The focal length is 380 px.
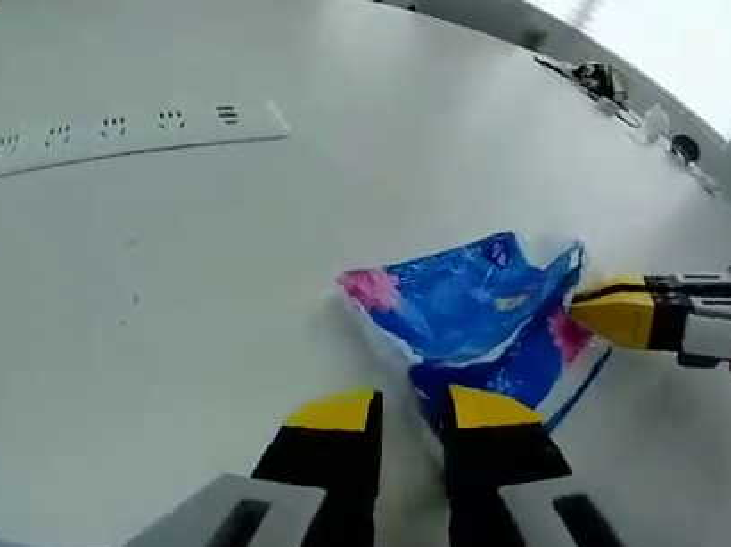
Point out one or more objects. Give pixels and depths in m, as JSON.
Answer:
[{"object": "long white power strip", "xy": [98, 139], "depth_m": 0.183}, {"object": "white table", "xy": [98, 284], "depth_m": 0.134}]

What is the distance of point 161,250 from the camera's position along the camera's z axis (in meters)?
0.156

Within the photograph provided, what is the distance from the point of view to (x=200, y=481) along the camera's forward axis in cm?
10.4

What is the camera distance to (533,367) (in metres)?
0.167

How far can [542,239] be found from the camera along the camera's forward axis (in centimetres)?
25.6

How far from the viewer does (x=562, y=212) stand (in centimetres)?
29.6

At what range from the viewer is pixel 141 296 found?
139 mm

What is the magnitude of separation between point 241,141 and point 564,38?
2.366 m

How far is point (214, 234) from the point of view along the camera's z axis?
0.173 meters

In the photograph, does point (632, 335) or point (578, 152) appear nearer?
point (632, 335)

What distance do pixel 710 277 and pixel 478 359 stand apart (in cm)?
17.0

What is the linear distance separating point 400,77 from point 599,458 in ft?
1.352

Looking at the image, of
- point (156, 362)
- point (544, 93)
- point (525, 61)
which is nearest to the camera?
point (156, 362)

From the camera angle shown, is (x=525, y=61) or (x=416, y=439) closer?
(x=416, y=439)

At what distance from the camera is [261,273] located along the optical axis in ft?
0.549

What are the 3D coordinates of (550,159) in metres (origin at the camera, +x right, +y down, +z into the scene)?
(0.207, -0.126, 0.372)

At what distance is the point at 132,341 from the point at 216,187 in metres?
0.099

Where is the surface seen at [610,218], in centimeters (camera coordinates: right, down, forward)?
(25.4, -5.2, 32.9)
